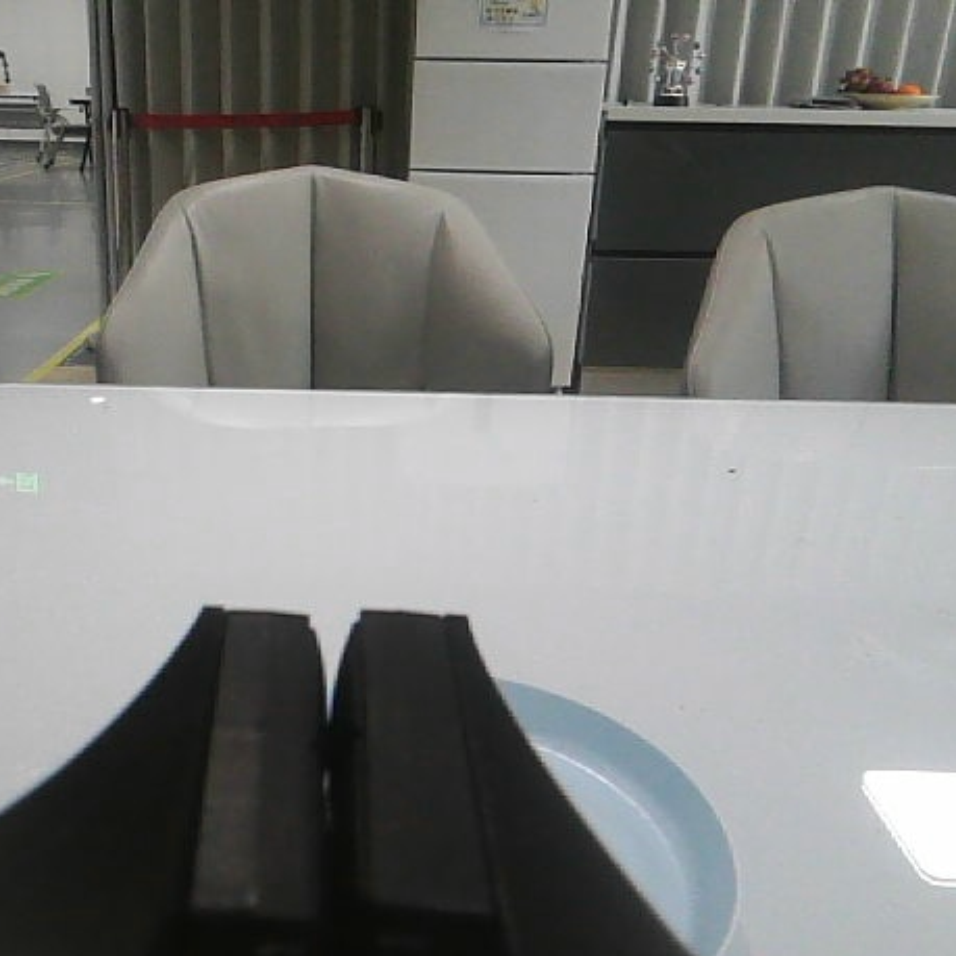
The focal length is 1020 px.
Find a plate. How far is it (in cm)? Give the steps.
Location: (646, 815)
Endpoints: (560, 695), (732, 924)
Span in the image = √((732 - 560)² + (924 - 695)²) = 286 px
Real span ≈ 11.5 cm
Depth = focal length · real span / span in the image = 1020 · 11.5 / 286 = 41.0 cm
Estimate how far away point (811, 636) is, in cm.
51.8
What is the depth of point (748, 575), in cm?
58.0
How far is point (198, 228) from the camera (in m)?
1.11
